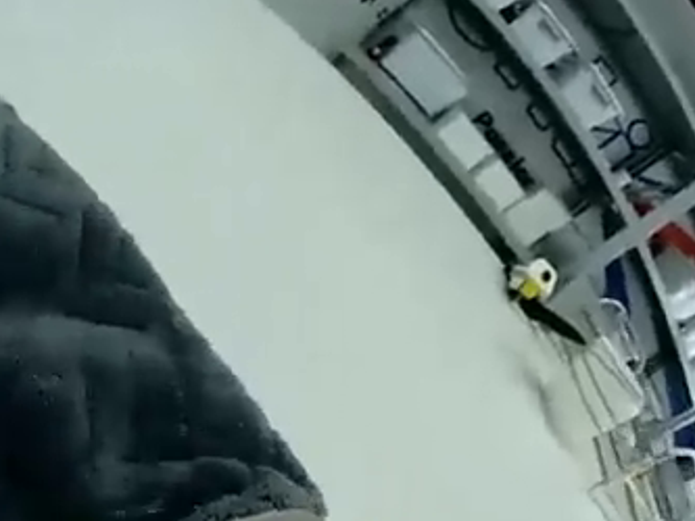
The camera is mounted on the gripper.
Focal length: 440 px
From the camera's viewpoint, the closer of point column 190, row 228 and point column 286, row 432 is point column 286, row 432.
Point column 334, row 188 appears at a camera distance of 0.381 m.
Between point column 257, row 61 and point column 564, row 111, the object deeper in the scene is point column 564, row 111.
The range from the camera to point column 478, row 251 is 0.736 m.
